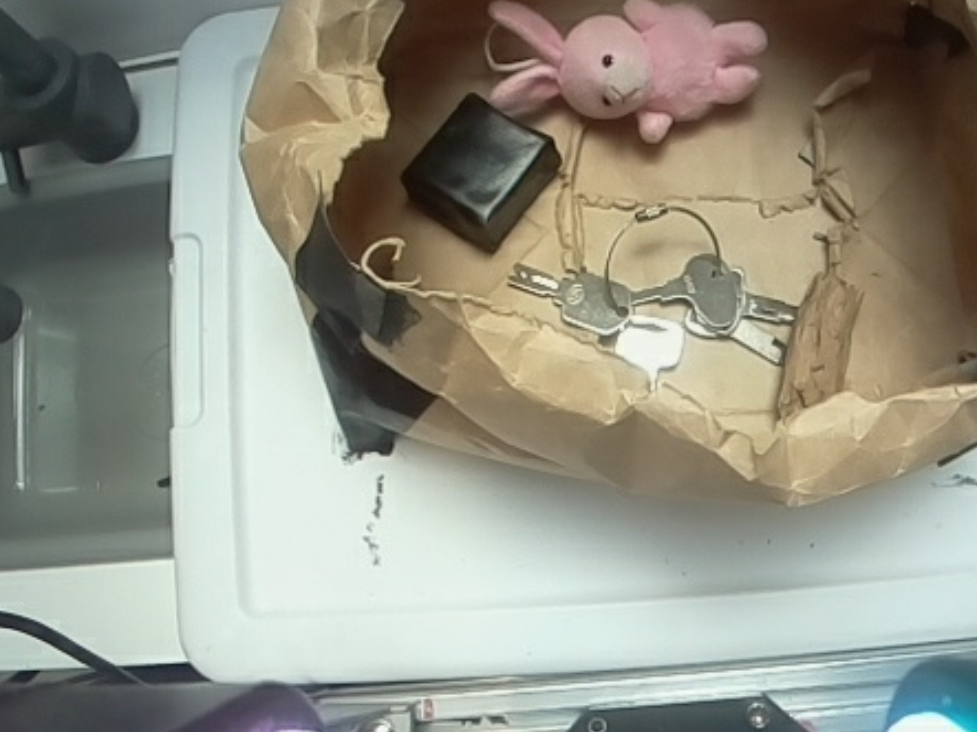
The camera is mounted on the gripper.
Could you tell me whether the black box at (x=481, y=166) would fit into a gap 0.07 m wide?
Yes
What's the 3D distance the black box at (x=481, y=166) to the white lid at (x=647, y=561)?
0.165 m
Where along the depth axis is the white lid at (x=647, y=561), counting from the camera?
0.284 m
